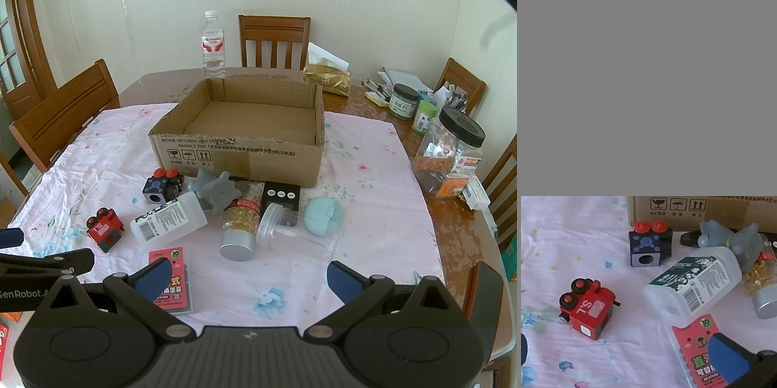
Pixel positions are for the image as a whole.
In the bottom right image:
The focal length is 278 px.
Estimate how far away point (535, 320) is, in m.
0.279
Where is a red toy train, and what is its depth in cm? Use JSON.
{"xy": [588, 309], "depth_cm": 25.8}
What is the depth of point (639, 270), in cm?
31.8
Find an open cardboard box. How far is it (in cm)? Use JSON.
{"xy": [718, 205], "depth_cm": 31.4}
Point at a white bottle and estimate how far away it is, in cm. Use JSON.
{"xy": [694, 282], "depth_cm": 23.2}
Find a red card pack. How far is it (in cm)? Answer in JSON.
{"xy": [700, 351], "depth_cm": 24.3}
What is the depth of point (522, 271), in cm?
32.0
